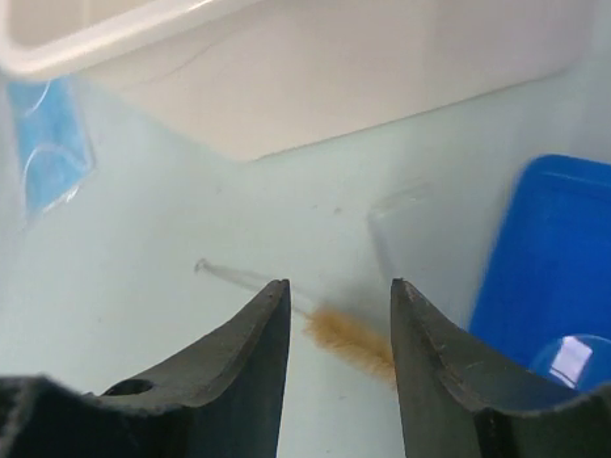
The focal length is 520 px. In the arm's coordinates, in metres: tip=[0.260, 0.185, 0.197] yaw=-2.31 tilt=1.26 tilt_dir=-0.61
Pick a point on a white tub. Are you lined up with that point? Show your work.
White tub: at (384, 17)
Spot straight below the gripper: (453, 355)
Error right in the picture ~ 0.001 m
Error up in the picture ~ 0.147 m
Picture right, in the arm's axes = (cos(yaw), sin(yaw)) = (cos(-2.31), sin(-2.31)) = (-0.674, -0.739)
Picture up, in the arm's axes = (-sin(yaw), cos(yaw)) = (0.739, -0.674)
Move = error right * picture right + error up * picture up = 0.001 * (-0.674, -0.739) + 0.147 * (0.739, -0.674) = (0.108, -0.100) m
Target = tip + move = (0.260, 0.185) + (0.108, -0.100) = (0.368, 0.085) m
Length of the move = sqrt(0.108**2 + (-0.100)**2) = 0.147 m
Lined up (within 0.02 m)? 0.147 >= 0.02, so no
